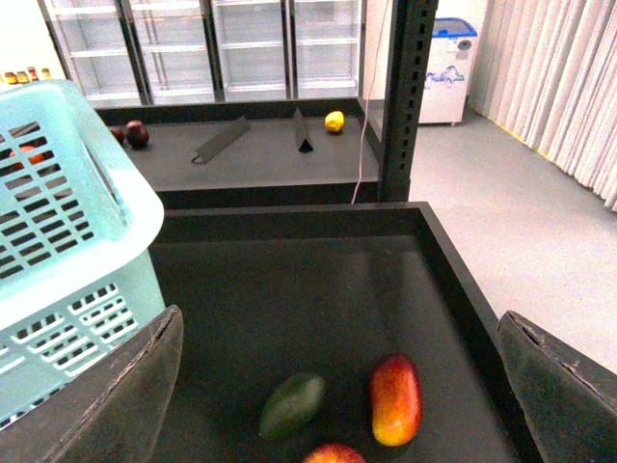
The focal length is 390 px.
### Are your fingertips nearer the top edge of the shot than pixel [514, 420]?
Yes.

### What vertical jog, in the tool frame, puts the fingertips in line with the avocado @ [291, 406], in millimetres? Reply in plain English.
The end-effector-frame vertical offset from the gripper line to the avocado @ [291, 406] comes out to 338 millimetres down.

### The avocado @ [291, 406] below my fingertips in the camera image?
Yes.

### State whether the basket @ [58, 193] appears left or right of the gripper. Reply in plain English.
To line up with the basket @ [58, 193], the gripper must shift left.

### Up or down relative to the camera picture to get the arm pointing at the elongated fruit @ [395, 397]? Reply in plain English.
Aiming the end effector at the elongated fruit @ [395, 397] requires, in the camera image, a move down.

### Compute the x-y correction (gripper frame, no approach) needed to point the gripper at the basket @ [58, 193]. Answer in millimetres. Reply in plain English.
Aligning the claw with the basket @ [58, 193] in gripper coordinates takes 293 millimetres left and 104 millimetres down.

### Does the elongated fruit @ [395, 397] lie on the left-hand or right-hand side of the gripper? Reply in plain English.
In this image, the elongated fruit @ [395, 397] sits on the gripper's right.

